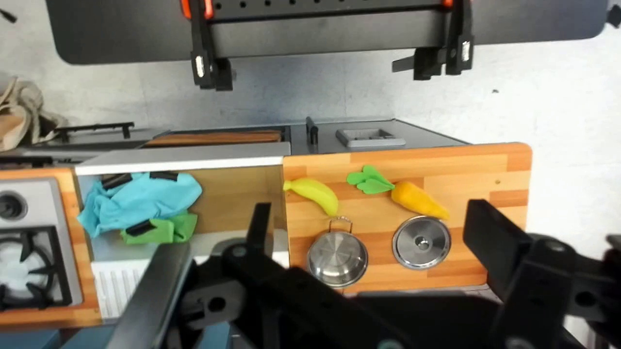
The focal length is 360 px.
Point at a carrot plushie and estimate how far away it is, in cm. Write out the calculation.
Pixel: (416, 198)
Edge pixels: (351, 172), (448, 213)
Size in pixels = √((448 − 351)² + (213 − 172)²) = 105 px
Actual size ≈ 16.6 cm
Distance from the camera = focal length × actual size / size in pixels = 360 × 16.6 / 105 = 56.9 cm
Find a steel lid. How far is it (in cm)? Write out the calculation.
Pixel: (421, 252)
Edge pixels: (392, 242), (450, 242)
Size in pixels = 450 − 392 = 58 px
Actual size ≈ 9.6 cm
Distance from the camera = focal length × actual size / size in pixels = 360 × 9.6 / 58 = 59.6 cm
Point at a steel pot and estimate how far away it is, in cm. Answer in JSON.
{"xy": [338, 259], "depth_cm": 59.4}
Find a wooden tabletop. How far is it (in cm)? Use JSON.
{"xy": [465, 166], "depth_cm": 56.7}
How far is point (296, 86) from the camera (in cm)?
109.9
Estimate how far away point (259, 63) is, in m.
1.078
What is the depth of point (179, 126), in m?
1.104
